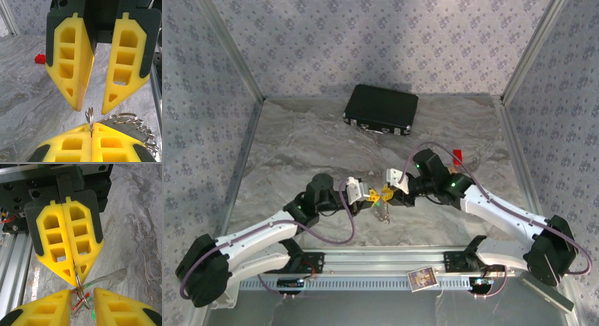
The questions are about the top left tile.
the red block at (40, 59) distance along gripper axis (inches):
15.2
sideways offset of the red block at (40, 59) from fingertips (inches; positive means left):
7.0
